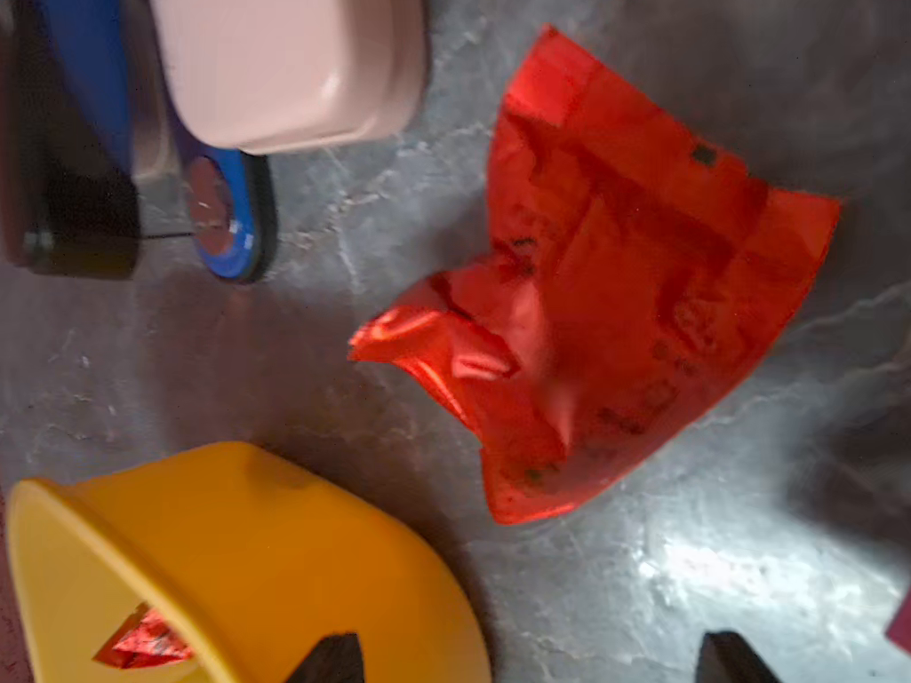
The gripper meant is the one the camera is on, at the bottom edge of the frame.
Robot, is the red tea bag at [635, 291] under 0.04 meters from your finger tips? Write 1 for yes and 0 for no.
0
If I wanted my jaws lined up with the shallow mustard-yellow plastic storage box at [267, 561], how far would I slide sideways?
Roughly 2.4 inches to the left for the shallow mustard-yellow plastic storage box at [267, 561].
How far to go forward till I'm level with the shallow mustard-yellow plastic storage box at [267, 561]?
Around 1.6 inches to go.
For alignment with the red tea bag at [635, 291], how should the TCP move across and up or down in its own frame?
To line the gripper up with the red tea bag at [635, 291] in its own frame, it should move 0.7 inches to the right and 2.1 inches up.
